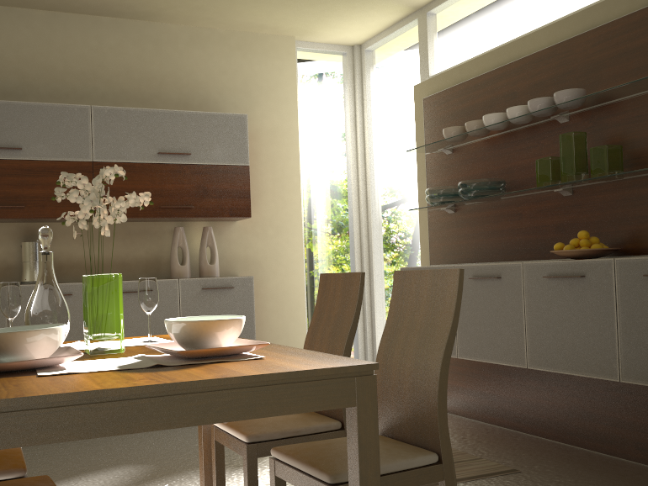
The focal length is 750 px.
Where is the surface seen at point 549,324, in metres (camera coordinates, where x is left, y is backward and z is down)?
(-1.15, -3.86, 0.42)

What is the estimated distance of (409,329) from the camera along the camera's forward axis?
2431mm

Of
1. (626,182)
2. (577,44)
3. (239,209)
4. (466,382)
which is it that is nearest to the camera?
(626,182)

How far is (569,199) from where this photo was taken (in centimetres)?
419

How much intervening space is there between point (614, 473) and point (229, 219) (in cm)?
321

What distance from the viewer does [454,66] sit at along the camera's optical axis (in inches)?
211

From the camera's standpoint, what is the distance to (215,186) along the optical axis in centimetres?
550

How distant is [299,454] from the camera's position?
87.7 inches

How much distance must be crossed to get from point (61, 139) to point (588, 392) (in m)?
3.68

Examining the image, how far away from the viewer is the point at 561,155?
3.95 meters

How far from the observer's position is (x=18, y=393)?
153 centimetres

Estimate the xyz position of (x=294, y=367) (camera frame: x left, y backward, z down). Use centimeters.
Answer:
(7, -183, 31)

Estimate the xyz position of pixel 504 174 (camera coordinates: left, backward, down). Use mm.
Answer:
(-1115, -4674, -423)

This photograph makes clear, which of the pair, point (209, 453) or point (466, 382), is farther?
point (466, 382)

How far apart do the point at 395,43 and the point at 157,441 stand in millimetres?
3593

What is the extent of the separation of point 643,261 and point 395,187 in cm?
295

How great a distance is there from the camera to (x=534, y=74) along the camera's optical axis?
14.5 feet

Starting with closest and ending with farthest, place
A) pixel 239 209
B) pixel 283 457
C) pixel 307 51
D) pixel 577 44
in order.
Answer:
pixel 283 457 → pixel 577 44 → pixel 239 209 → pixel 307 51

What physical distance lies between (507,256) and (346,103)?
248 cm

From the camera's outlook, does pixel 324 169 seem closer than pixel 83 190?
No

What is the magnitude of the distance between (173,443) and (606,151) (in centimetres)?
298

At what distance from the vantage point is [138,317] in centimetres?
520

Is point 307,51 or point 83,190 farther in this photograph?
point 307,51
